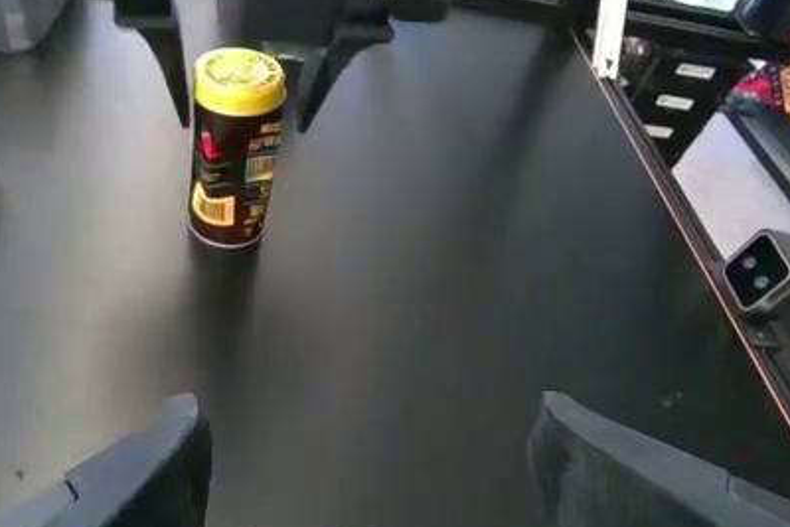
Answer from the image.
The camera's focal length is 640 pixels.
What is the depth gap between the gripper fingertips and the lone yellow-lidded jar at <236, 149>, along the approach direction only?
0.259 m
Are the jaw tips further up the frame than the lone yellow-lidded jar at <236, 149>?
no
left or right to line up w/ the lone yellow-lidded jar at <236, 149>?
left
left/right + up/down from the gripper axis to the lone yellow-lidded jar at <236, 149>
left: 0.051 m and up: 0.025 m
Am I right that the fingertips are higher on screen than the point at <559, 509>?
yes
